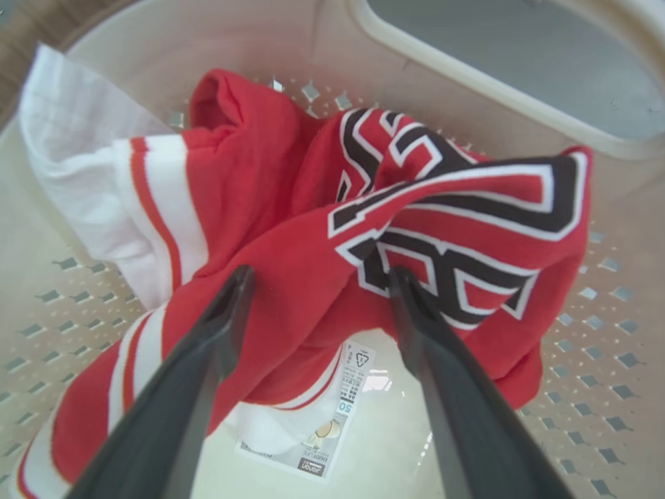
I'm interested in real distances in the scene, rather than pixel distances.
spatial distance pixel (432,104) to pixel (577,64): 23.7 cm
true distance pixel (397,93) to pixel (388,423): 19.1 cm
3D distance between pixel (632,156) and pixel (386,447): 19.6 cm
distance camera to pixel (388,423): 21.2 cm
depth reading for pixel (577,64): 25.2 cm
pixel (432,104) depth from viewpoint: 10.3 cm
